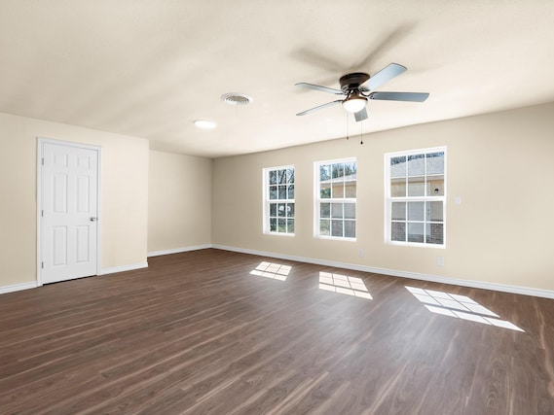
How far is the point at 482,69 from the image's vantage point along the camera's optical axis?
2.84 metres

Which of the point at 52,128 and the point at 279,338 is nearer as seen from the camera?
the point at 279,338

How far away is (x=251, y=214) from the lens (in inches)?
285

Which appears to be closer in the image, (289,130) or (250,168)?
(289,130)

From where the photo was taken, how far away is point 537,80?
10.2ft

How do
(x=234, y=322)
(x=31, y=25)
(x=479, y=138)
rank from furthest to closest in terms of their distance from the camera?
(x=479, y=138)
(x=234, y=322)
(x=31, y=25)

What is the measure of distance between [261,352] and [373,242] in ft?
11.2

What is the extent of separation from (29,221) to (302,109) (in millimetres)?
4182

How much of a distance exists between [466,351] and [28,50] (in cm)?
438

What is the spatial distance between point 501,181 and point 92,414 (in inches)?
197

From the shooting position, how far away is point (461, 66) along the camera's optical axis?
9.14ft

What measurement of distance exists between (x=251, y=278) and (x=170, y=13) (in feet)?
12.4

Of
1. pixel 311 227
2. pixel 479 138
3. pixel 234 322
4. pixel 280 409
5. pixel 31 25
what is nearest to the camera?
pixel 280 409

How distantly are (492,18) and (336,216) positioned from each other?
409 cm

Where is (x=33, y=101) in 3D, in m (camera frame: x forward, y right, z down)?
(3.62, -2.95, -1.29)

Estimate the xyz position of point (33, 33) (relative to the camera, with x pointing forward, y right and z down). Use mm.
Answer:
(2234, -1822, -1305)

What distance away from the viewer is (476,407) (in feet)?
5.92

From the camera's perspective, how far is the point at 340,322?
308 cm

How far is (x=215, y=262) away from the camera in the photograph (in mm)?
6127

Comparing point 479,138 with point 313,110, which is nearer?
point 313,110

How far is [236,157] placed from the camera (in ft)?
24.8

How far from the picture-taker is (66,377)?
2077 millimetres

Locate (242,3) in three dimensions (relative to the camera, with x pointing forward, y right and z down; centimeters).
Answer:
(192, -22, -130)
